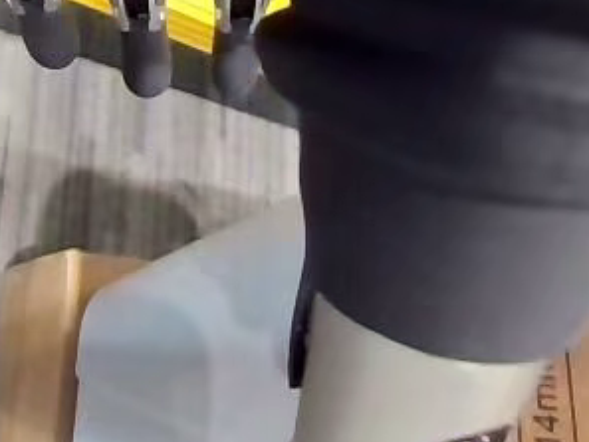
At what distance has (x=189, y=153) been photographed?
701 mm

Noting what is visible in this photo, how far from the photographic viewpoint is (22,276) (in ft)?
1.866

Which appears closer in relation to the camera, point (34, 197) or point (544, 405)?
point (544, 405)

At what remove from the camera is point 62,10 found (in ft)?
0.531

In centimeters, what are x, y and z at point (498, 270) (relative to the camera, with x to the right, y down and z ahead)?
(2.4, 0.6, 7.5)

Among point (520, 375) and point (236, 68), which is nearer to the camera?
point (520, 375)

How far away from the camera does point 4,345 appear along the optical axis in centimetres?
55.5

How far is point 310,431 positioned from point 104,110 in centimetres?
59.4

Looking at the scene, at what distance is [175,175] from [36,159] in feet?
0.512

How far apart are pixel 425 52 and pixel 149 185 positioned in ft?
2.059

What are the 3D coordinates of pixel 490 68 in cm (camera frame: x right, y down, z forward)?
(2.0, -1.5, 6.0)

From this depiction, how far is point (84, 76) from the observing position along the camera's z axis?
62.7 centimetres

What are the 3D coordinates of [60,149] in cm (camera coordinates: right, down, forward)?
(-24.3, -7.4, 60.4)

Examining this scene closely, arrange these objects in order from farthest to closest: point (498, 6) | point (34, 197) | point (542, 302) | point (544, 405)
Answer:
point (34, 197)
point (544, 405)
point (542, 302)
point (498, 6)

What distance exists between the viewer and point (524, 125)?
0.062m

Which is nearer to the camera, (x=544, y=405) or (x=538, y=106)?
(x=538, y=106)

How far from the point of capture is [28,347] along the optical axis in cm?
56.1

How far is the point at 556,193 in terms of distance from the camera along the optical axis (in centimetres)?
6.5

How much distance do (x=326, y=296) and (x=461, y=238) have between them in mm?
26

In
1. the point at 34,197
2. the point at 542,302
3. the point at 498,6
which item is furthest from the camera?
the point at 34,197

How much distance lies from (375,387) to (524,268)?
1.17 inches

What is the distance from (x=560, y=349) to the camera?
86 mm

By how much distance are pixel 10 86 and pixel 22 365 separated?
0.888ft
